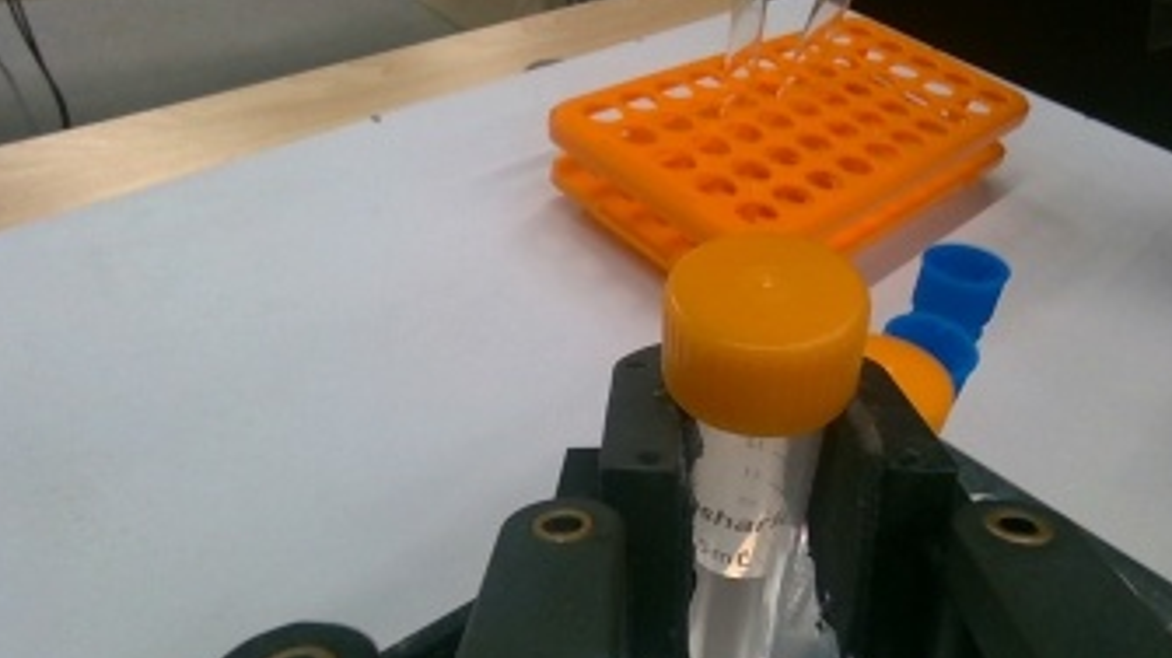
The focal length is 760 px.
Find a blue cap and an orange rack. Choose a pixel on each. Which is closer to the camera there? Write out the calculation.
Blue cap: pixel (967, 274), depth ≈ 14.5 cm
Orange rack: pixel (809, 145), depth ≈ 34.5 cm
Depths: 14.5 < 34.5
Closer: blue cap
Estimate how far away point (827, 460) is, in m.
0.090
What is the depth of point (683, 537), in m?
0.081
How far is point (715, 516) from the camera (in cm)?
9.4
